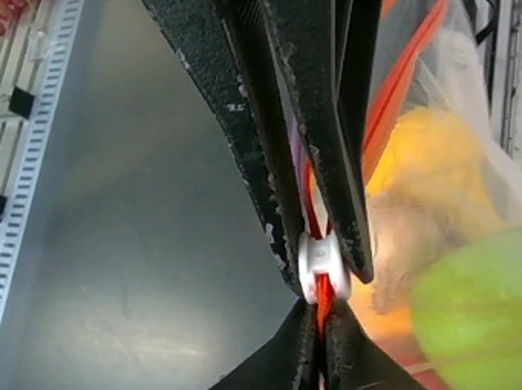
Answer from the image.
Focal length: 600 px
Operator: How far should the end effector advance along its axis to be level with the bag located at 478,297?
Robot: Around 0.081 meters
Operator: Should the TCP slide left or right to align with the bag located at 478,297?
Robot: Right
